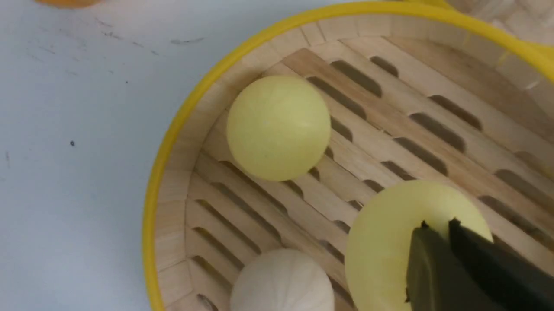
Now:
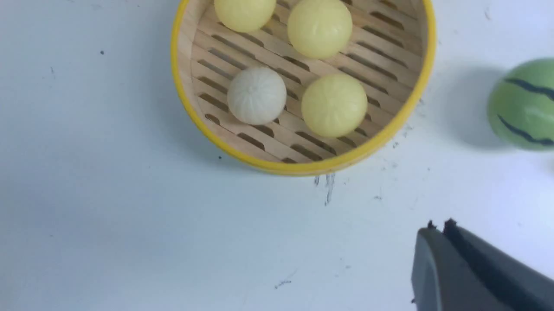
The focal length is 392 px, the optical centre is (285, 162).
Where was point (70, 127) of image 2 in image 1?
[32, 231]
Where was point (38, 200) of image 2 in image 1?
out of view
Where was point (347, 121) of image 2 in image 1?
out of view
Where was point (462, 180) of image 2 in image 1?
out of view
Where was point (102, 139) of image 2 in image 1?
[69, 258]
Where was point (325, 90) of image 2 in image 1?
out of view
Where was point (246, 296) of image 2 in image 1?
out of view
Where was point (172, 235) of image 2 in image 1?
out of view
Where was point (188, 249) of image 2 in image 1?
out of view
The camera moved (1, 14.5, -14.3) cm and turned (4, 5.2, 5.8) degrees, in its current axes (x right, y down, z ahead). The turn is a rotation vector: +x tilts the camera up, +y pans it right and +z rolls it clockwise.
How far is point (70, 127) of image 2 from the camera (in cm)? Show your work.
In image 1: (32, 231)
Lens distortion: small
With the camera's turn undone = (32, 231) rotated by (-4, -5.2, -5.8) degrees = (-16, 295)
Parallax in y = 295 - 127 = 168 px
Pixels from centre = 295 - 162 = 133 px
Depth = (focal length · move down - pixels from centre · move ahead) / parallax = (392 · 14.5 - 133 · (-14.3)) / 168 = (5684 - (-1901.9)) / 168 = 7585.9 / 168 = 45.2 cm
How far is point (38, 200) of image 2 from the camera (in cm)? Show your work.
In image 1: out of view, so can't triangulate
Depth by eye ≈ 45.6 cm
